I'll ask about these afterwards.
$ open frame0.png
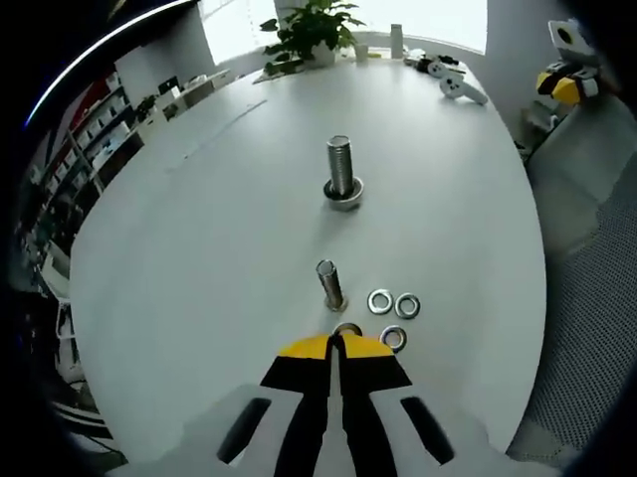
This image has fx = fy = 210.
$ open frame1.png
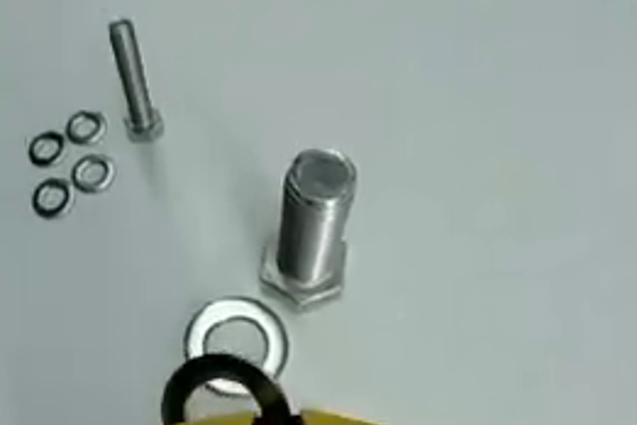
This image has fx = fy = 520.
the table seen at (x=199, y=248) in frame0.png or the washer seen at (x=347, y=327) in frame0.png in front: washer
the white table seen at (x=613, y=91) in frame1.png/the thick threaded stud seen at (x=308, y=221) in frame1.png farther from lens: white table
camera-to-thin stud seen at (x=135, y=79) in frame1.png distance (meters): 0.196
